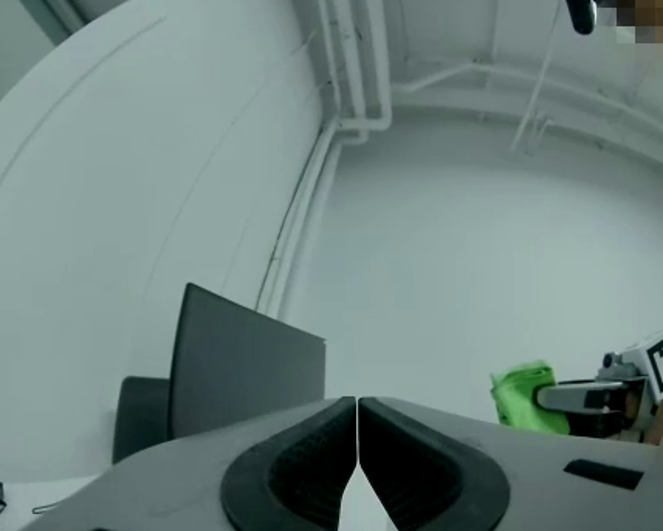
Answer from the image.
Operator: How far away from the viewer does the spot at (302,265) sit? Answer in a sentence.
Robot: I'd estimate 4.4 feet.
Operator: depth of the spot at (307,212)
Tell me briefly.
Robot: Somewhere near 5.0 feet.
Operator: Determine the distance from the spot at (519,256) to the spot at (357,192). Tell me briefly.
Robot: Estimated: 4.0 feet.
